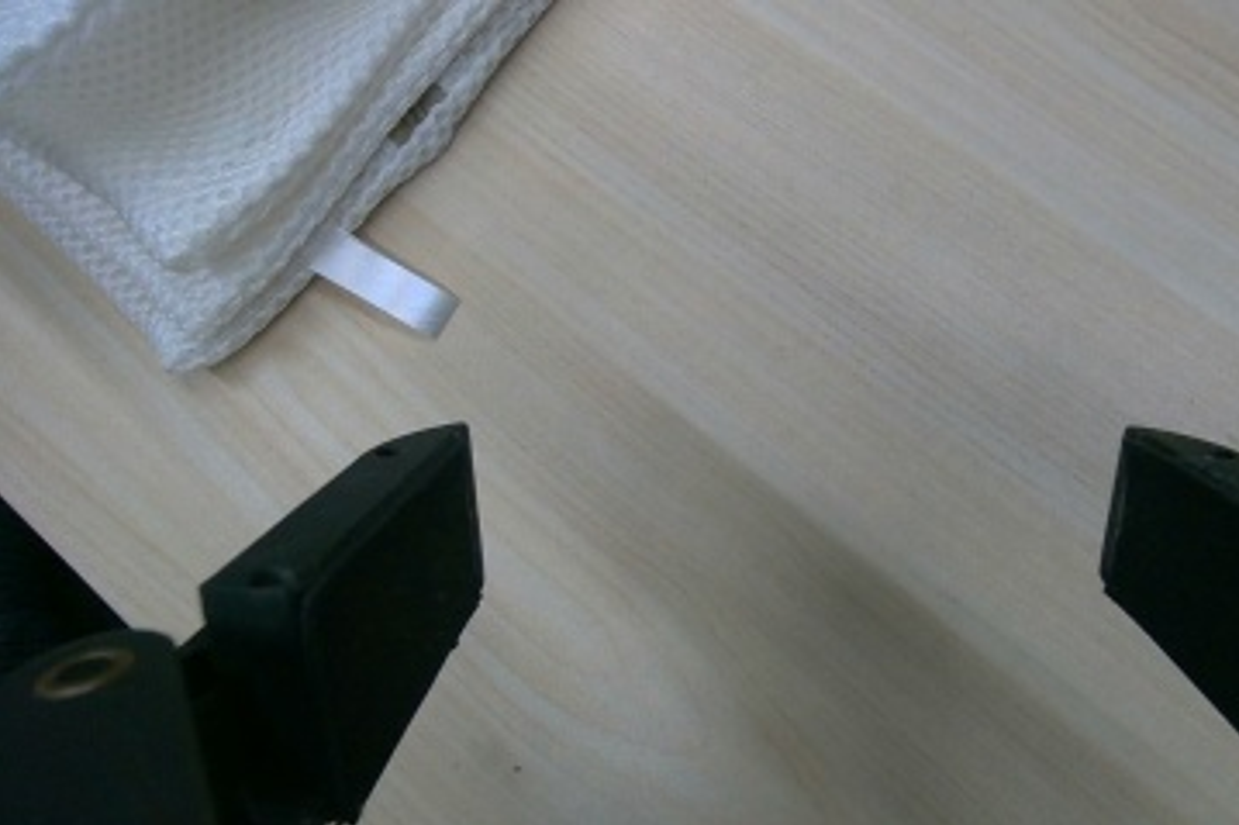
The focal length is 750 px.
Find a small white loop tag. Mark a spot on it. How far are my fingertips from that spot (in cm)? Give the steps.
Where the fingertips would meet: at (786, 457), depth ≈ 11.2 cm
Small white loop tag: at (384, 288), depth ≈ 16.5 cm
Forward = object depth − fingertip depth = 16.5 − 11.2 = 5.3 cm
Right of the fingertips ≈ -8.4 cm
Down from the fingertips ≈ -3.4 cm
Total distance = √(forward² + right² + down²) = √(5.3² + (-8.4)² + (-3.4)²) = 10.5 cm
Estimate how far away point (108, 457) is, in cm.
16.8
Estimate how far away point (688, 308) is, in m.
0.160
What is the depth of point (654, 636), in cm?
14.9
